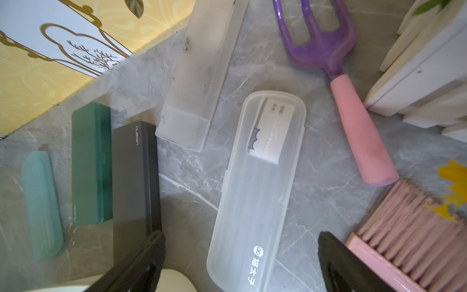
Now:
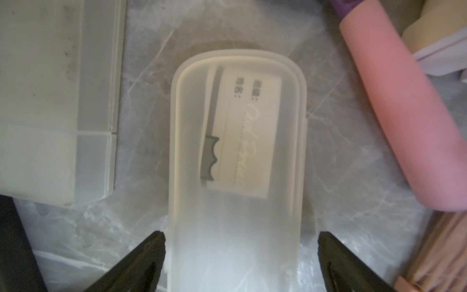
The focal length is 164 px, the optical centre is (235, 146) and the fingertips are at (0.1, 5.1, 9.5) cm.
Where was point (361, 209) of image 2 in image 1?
[333, 185]
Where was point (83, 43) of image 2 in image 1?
[211, 82]
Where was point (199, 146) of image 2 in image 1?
[249, 132]
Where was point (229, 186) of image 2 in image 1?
[260, 153]
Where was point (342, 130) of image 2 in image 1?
[328, 138]
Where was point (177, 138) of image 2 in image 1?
[239, 128]
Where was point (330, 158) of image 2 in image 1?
[319, 153]
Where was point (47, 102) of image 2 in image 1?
[192, 104]
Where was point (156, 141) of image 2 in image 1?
[228, 129]
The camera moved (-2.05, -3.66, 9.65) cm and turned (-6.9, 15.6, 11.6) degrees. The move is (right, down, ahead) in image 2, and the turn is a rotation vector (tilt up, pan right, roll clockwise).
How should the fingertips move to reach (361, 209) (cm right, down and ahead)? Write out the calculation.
Same point in image 1: (333, 185)
Lens distortion: small
Corrected for the turn = (333, 185) rotated by (6.9, -15.6, -11.6) degrees = (282, 148)
Shift in x = 282 - 361 = -79 px
Pixels from centre = 282 - 235 = 47 px
Depth = (focal length * move right - pixels from centre * move ahead) / shift = (164 * (-2.05) - 47 * 9.65) / (-79) = (-336.2 - 453.55) / (-79) = -789.75 / (-79) = 10.0 cm
Right of the camera ~ 7.7 cm
Down from the camera ~ 3.6 cm
Offset = (right, down, depth) - fingertips = (7.7, 3.6, 10.0) - (0.1, 5.1, 9.5) = (7.6, -1.5, 0.5) cm
Would closing now pinch that exact spot? no
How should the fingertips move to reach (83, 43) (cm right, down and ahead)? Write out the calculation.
Same point in image 1: (211, 82)
Lens distortion: small
Corrected for the turn = (211, 82) rotated by (6.9, -15.6, -11.6) degrees = (142, 63)
Shift in x = 142 - 83 = 59 px
Pixels from centre = 142 - 235 = -93 px
Depth = (focal length * move right - pixels from centre * move ahead) / shift = (164 * (-2.05) - (-93) * 9.65) / 59 = (-336.2 - (-897.45)) / 59 = 561.25 / 59 = 9.5 cm
Right of the camera ~ -8.9 cm
Down from the camera ~ -5.6 cm
Offset = (right, down, depth) - fingertips = (-8.9, -5.6, 9.5) - (0.1, 5.1, 9.5) = (-9.0, -10.7, 0.0) cm
Would closing now pinch that exact spot? no
